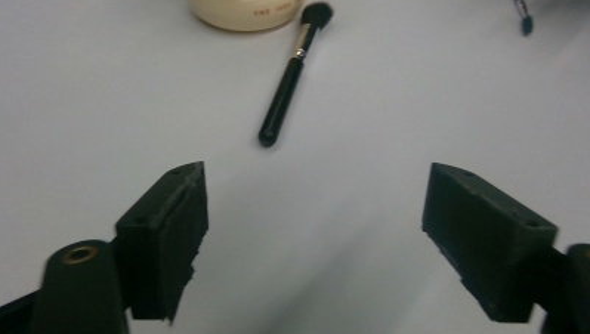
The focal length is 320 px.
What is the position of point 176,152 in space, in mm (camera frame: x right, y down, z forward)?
(-71, -9, 191)

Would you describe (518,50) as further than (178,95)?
Yes

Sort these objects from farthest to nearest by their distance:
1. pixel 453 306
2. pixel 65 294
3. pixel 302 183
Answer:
1. pixel 302 183
2. pixel 453 306
3. pixel 65 294

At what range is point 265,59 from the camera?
0.24m

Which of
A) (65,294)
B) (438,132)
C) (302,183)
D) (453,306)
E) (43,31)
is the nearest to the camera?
(65,294)

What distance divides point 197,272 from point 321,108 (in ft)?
0.42

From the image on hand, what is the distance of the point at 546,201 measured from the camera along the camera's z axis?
18.7 centimetres

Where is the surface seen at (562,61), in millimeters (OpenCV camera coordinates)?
(218, -86, 263)

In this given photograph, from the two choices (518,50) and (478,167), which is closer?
(478,167)

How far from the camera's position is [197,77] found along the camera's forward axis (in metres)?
0.23

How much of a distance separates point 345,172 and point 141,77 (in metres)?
0.16

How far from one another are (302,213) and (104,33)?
0.727 ft

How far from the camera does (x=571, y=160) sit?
206 mm

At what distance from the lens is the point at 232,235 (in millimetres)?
165

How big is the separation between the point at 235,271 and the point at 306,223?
0.04 m

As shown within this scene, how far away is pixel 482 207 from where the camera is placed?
3.05 inches

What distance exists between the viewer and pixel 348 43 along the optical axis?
26.1cm

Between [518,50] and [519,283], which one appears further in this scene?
[518,50]

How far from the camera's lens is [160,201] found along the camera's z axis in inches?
2.95

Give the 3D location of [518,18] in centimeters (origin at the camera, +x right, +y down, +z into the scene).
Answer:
(20.6, -13.7, 29.6)

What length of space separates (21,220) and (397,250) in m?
0.19

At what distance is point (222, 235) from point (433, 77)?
0.632 ft

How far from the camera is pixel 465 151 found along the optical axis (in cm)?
20.5
